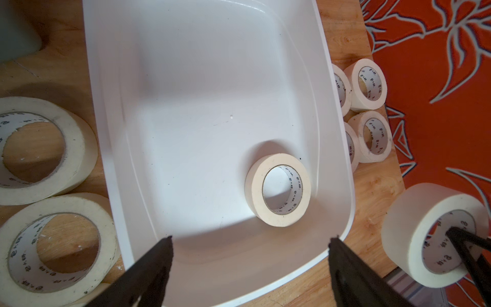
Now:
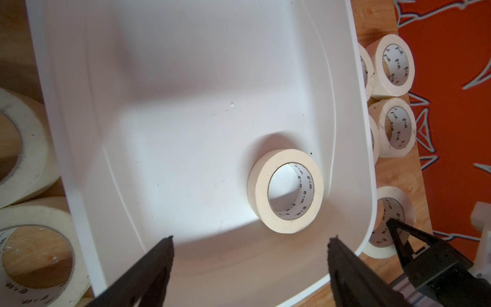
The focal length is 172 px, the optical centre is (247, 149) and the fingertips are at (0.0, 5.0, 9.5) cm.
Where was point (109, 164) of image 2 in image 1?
[133, 163]
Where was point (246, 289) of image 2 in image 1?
[244, 272]
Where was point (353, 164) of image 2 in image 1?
[334, 166]
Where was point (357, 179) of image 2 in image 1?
[338, 179]
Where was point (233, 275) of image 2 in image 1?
[233, 262]
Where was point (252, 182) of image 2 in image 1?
[248, 182]
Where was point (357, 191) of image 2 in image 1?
[339, 190]
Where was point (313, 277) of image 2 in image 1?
[301, 261]
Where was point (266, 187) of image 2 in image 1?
[260, 185]
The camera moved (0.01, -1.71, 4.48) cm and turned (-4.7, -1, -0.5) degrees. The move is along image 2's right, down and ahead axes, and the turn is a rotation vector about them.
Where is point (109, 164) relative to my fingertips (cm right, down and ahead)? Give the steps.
Same point in image 1: (133, 163)
Lens distortion: small
Corrected for the turn = (133, 163) rotated by (4.7, 1, 0.5) degrees = (138, 148)
Parallax in x = 138 - 109 = 29 px
Pixels from centre = 138 - 247 = -109 px
Depth = (focal length * move right - pixels from centre * move ahead) / parallax = (172 * 0.01 - (-109) * 4.48) / 29 = (1.72 - (-488.32)) / 29 = 490.04 / 29 = 16.9 cm
Right of the camera = (x - centre x) * depth / focal length = (109 - 247) * 16.9 / 172 = -13.6 cm
Down from the camera = (y - centre y) * depth / focal length = (164 - 149) * 16.9 / 172 = 1.5 cm
Offset = (right, down, depth) - fingertips = (-13.6, 1.5, 16.9) - (0.0, 5.0, 9.5) = (-13.6, -3.5, 7.4) cm
If I closed now, would that point be between the fingertips? no
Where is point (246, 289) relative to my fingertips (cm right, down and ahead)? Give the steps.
Same point in image 1: (244, 272)
Lens distortion: small
Corrected for the turn = (244, 272) rotated by (4.7, 1, 0.5) degrees = (246, 252)
Parallax in y = 252 - 289 = -37 px
Pixels from centre = 252 - 149 = 103 px
Depth = (focal length * move down - pixels from centre * move ahead) / parallax = (172 * (-1.71) - 103 * 4.48) / (-37) = (-294.12 - 461.44) / (-37) = -755.56 / (-37) = 20.4 cm
Right of the camera ≈ -0.1 cm
Down from the camera ≈ 15.6 cm
Offset = (right, down, depth) - fingertips = (-0.1, 15.6, 20.4) - (0.0, 5.0, 9.5) = (-0.1, 10.6, 10.9) cm
If I closed now, would that point be between the fingertips? no
